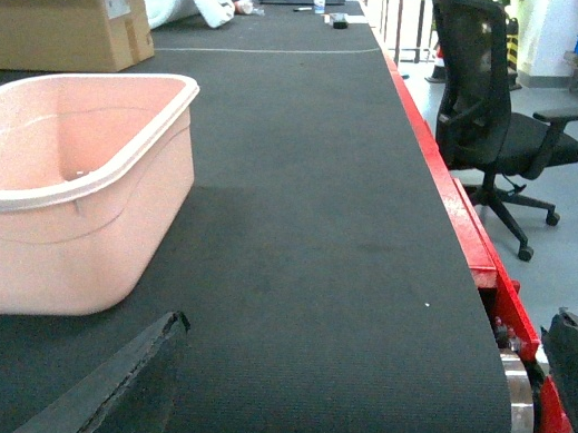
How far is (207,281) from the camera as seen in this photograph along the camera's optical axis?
0.454m

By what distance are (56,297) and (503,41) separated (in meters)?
1.473

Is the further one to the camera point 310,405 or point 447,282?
point 447,282

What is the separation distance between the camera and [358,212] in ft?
1.864

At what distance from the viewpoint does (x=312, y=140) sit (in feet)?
2.619

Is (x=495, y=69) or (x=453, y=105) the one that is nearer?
(x=495, y=69)

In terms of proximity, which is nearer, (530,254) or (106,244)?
(106,244)

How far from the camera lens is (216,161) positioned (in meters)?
0.724

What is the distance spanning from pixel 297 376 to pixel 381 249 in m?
0.187

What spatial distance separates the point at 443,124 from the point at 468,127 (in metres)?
0.095

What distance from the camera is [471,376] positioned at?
1.143ft

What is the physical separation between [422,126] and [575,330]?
0.829 m

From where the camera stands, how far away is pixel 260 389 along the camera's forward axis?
1.170ft

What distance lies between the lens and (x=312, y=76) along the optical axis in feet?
3.894

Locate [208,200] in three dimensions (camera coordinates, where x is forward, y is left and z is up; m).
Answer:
(0.605, 0.106, 0.020)

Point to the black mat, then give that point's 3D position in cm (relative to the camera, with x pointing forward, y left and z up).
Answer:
[326,226], at (53.9, -4.6, -1.2)

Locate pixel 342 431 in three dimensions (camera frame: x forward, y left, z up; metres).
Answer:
(0.345, -0.042, -0.169)

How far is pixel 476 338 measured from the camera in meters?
0.374
